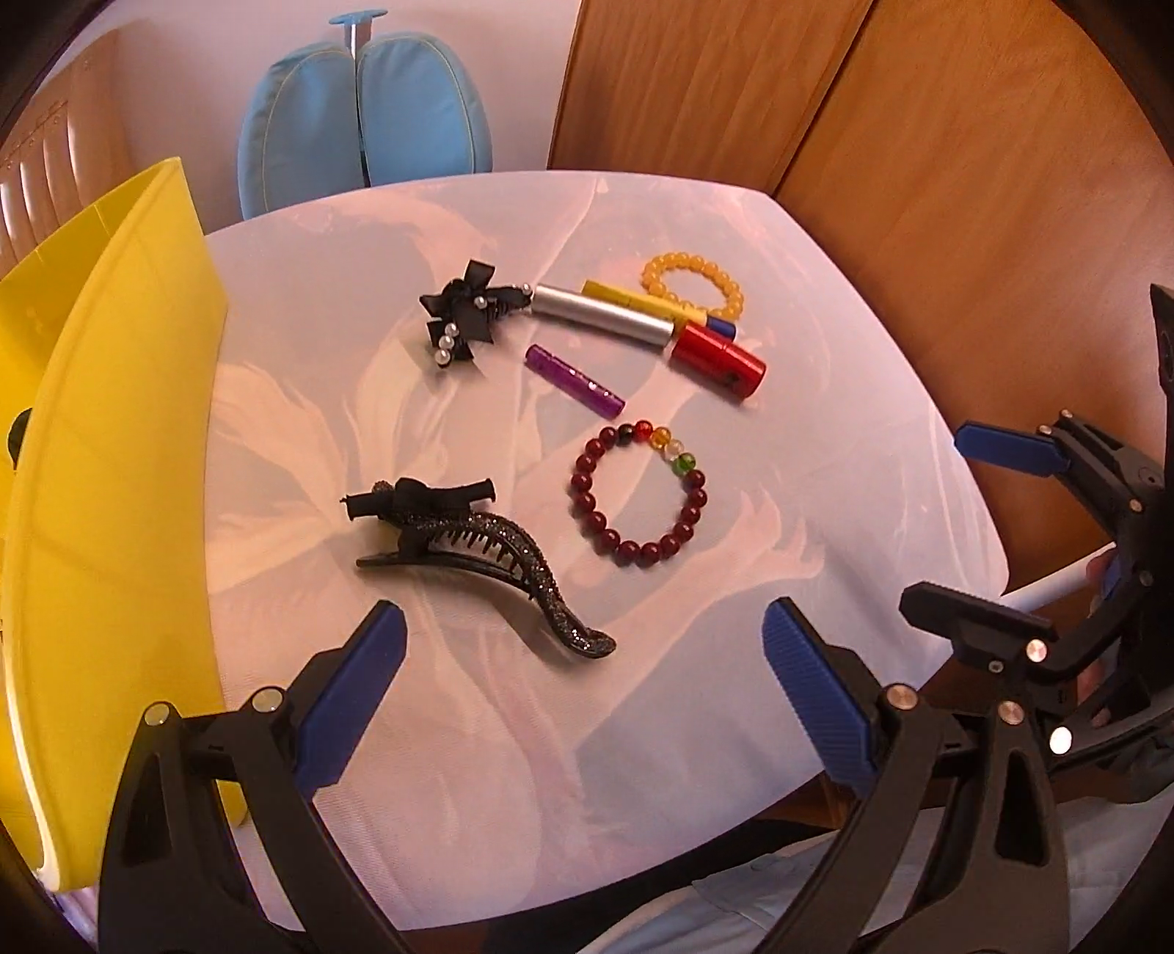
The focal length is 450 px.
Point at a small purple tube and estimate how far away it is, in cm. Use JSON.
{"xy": [569, 379], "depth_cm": 23.2}
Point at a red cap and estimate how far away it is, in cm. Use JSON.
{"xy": [706, 352], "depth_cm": 24.5}
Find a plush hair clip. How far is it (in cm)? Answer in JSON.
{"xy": [467, 310], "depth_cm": 21.6}
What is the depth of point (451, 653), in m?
0.168
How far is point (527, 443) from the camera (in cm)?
21.8
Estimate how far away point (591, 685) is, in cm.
17.3
